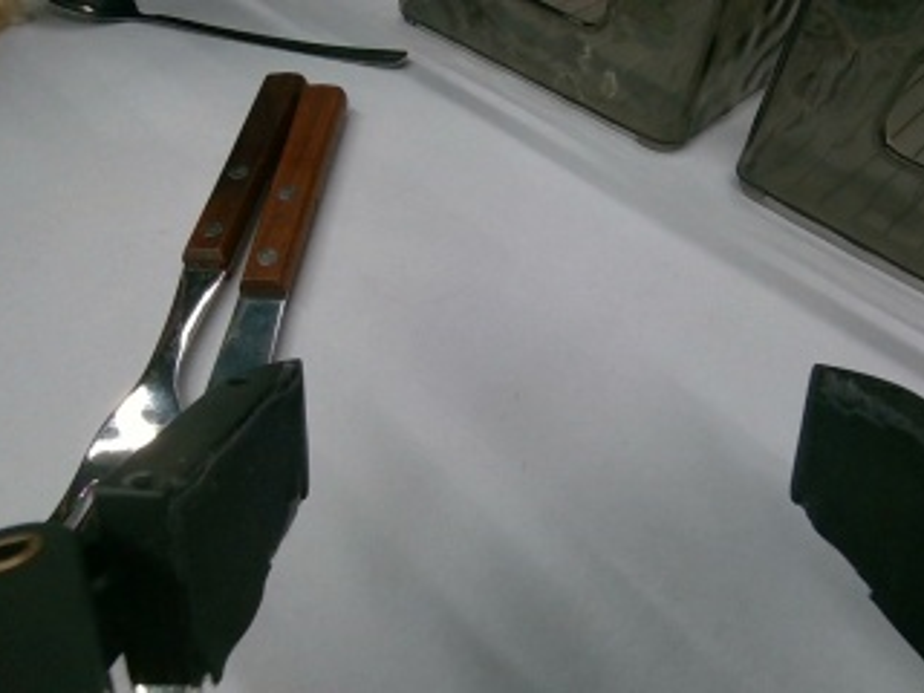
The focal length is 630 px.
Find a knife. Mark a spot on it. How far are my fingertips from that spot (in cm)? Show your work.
Where the fingertips would meet: pixel (537, 383), depth ~ 11.2 cm
Knife: pixel (295, 194), depth ~ 18.9 cm
Ahead = object depth - fingertip depth = 18.9 - 11.2 = 7.7 cm
Right of the fingertips ~ -6.7 cm
Down from the fingertips ~ -5.2 cm
Total distance = sqrt(ahead**2 + right**2 + down**2) = sqrt(7.7**2 + (-6.7)**2 + (-5.2)**2) = 11.5 cm
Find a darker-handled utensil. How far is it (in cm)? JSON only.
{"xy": [373, 56], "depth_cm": 25.5}
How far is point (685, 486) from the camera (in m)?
0.142
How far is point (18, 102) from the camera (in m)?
0.240
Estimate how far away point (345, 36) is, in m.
0.271
